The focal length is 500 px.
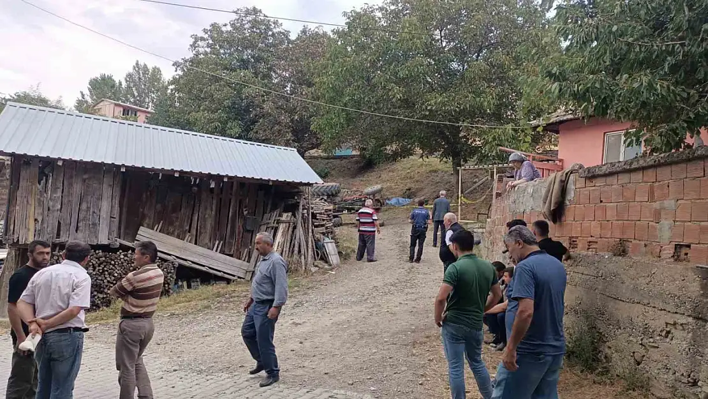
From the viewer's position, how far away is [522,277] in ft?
11.3

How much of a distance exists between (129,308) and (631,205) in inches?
189

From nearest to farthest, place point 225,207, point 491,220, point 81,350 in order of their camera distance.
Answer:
1. point 81,350
2. point 491,220
3. point 225,207

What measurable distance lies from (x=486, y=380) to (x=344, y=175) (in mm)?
26002

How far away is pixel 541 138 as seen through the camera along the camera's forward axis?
19.0m

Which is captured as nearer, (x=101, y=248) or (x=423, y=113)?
(x=101, y=248)

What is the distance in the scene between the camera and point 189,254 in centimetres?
1195

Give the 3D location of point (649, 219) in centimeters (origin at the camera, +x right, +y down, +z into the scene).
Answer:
(270, 18, 461)

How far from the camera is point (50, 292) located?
4113 mm

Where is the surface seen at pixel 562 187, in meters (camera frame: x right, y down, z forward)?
(2.52, -0.15, 6.09)

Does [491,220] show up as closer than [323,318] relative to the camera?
No

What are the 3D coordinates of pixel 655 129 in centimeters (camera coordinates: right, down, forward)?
(361, -83, 605)

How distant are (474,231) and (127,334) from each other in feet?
37.6

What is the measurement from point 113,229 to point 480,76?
1201 cm

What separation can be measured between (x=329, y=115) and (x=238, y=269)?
926 cm

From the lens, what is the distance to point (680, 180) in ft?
13.9

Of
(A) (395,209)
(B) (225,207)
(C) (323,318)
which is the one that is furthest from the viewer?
(A) (395,209)

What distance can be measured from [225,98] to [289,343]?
20030 millimetres

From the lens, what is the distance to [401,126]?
18.4 m

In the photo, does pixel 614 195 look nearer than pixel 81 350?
No

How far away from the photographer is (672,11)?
5336 mm

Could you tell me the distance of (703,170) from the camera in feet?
13.1

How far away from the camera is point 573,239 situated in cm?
588
